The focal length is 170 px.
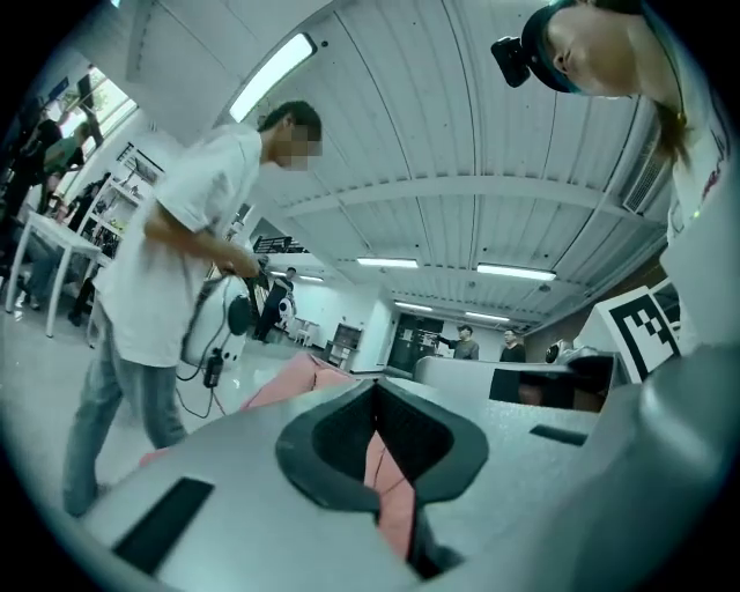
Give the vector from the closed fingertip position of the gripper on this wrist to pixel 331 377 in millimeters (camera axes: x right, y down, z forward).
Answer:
(-180, 287, 545)

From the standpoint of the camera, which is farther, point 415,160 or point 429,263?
point 429,263

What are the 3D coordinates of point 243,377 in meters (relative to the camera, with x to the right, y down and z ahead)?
(-1.744, 1.126, 1.885)

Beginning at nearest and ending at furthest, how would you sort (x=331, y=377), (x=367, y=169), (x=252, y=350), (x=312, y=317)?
(x=331, y=377), (x=367, y=169), (x=252, y=350), (x=312, y=317)

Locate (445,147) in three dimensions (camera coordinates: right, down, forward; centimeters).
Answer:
(70.6, -144.4, 135.6)

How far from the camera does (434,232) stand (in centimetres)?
264.6

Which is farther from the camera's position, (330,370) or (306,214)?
(306,214)

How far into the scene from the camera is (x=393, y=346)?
562.8 centimetres

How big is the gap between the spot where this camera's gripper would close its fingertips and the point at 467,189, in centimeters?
207.4

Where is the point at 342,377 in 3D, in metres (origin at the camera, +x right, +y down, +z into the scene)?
(-0.126, 0.340, 0.659)

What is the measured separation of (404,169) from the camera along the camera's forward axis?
69.41 inches

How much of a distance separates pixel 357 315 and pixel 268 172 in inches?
155.79

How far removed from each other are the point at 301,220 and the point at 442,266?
3.095 metres

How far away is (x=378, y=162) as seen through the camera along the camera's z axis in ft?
5.775

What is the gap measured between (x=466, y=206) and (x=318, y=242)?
10.824ft

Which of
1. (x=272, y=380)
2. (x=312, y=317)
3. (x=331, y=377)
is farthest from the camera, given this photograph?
(x=312, y=317)

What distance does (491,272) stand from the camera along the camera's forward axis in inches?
93.66

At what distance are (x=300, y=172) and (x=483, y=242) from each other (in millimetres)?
2972

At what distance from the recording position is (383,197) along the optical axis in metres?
2.015

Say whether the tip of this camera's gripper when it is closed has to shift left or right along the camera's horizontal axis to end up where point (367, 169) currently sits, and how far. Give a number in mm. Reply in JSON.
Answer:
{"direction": "left", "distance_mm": 94}

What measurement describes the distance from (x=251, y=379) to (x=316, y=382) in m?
2.134

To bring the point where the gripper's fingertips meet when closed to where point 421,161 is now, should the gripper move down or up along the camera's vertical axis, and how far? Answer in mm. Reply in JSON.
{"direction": "up", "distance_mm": 1487}

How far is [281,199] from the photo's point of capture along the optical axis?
285.5 centimetres

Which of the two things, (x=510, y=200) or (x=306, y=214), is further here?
(x=306, y=214)

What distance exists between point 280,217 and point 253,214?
22.90 inches

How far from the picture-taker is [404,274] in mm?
4396

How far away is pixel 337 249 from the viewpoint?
4150mm
